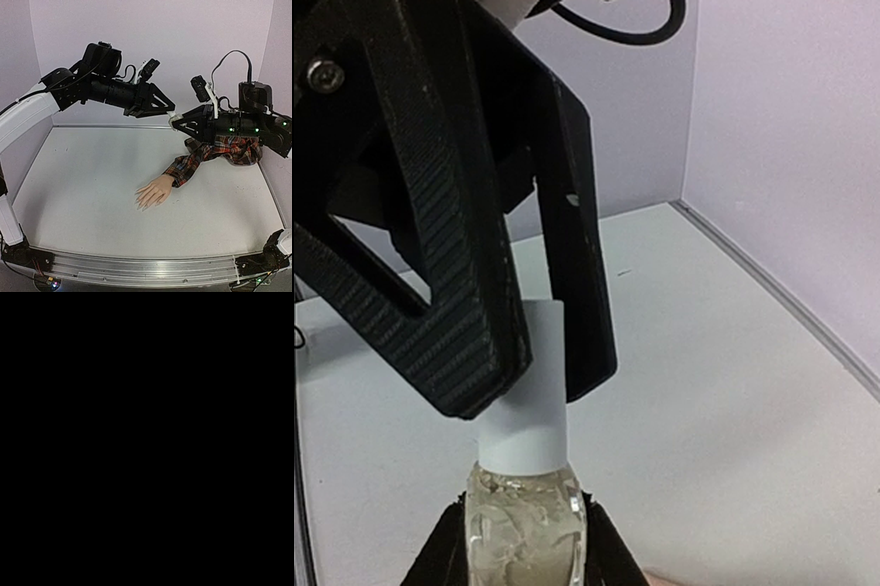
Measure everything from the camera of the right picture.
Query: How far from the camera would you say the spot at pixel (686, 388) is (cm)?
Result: Its depth is about 59.8 cm.
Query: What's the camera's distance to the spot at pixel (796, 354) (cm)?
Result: The spot at pixel (796, 354) sits about 64.4 cm away.
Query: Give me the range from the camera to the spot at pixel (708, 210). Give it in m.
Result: Roughly 0.910 m from the viewpoint.
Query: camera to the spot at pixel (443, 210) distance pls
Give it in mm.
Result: The depth is 68 mm.
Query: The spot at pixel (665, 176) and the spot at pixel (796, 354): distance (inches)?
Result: It comes to 17.4 in.
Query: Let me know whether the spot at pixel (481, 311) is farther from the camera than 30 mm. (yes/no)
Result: Yes
